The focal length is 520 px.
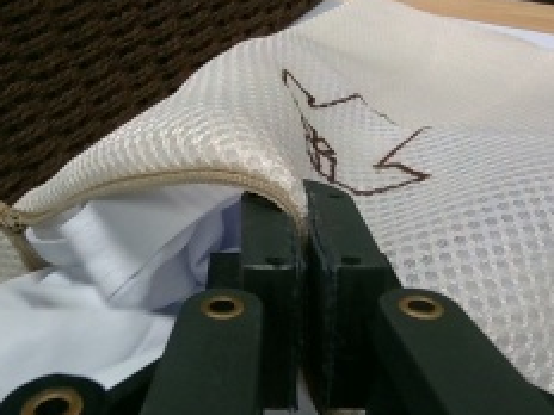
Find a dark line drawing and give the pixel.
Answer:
(340,139)

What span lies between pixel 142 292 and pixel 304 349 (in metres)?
0.04

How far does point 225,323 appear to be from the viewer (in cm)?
6.9

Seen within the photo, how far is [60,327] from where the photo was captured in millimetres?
97

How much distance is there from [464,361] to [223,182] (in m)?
0.06

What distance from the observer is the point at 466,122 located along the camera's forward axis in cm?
28.8

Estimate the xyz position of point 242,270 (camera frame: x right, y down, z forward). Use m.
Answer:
(-0.005, 0.010, 0.080)

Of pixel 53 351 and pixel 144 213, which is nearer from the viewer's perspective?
pixel 53 351

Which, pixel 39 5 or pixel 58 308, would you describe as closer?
pixel 58 308

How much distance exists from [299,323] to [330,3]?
1.312ft

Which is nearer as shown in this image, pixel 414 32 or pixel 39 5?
pixel 39 5

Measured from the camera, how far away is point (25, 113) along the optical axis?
26.0cm

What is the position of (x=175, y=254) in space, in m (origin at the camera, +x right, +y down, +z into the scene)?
(-0.023, 0.011, 0.118)

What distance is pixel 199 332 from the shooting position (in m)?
0.07

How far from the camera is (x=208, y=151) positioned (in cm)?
10.7

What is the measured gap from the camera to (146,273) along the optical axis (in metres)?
0.12

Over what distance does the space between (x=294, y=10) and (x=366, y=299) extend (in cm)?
36.7

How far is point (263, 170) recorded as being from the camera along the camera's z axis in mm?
103

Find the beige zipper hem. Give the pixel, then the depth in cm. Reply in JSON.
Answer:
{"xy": [220, 180], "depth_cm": 10.6}
